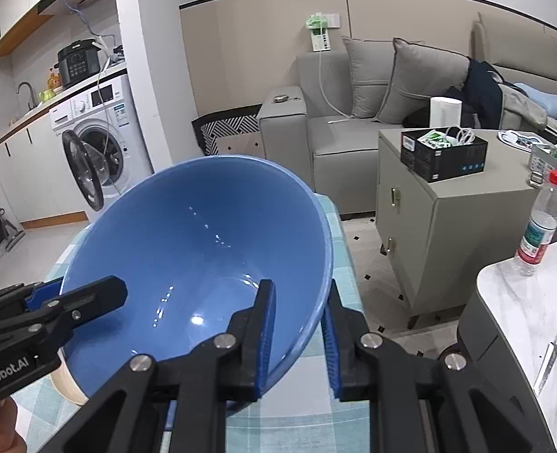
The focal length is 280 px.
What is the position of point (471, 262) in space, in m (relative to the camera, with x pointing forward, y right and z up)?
(0.548, 0.460, -0.092)

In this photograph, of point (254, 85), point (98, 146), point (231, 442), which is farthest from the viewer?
point (254, 85)

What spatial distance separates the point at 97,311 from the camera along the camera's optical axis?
0.412ft

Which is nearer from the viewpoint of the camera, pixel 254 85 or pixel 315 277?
pixel 315 277

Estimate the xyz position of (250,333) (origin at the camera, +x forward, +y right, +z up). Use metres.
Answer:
(0.087, -0.010, -0.036)

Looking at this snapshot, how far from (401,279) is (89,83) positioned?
1.702 m

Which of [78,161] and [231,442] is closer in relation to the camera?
[231,442]

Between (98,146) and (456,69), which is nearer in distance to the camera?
(456,69)

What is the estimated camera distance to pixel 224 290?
201mm

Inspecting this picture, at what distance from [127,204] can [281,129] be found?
0.896 metres

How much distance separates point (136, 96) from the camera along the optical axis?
1.147 metres

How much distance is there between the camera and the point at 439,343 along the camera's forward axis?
69.0cm

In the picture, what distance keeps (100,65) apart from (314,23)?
4.356 feet

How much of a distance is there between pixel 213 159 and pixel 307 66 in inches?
59.51

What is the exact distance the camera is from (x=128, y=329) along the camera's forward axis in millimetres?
158

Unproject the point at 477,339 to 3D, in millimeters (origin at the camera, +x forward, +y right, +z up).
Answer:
(419, 395, -233)

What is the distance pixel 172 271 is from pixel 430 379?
0.611ft

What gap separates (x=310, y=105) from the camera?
1525mm

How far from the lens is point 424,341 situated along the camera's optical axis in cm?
71.1

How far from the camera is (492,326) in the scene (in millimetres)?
370

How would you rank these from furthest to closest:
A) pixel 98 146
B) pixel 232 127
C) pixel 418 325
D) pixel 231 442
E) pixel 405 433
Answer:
pixel 232 127
pixel 98 146
pixel 418 325
pixel 231 442
pixel 405 433

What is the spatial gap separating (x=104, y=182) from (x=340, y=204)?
4.332 ft

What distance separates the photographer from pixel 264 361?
0.082m
